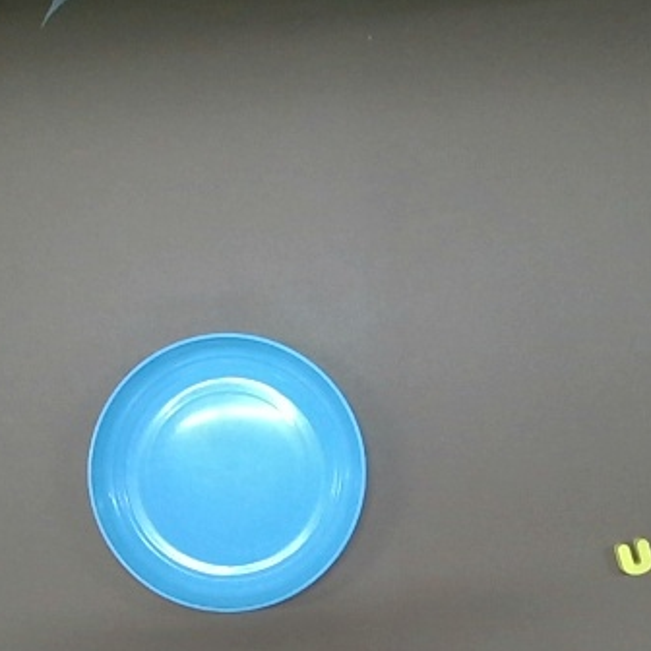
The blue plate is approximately 7.9 inches in width.
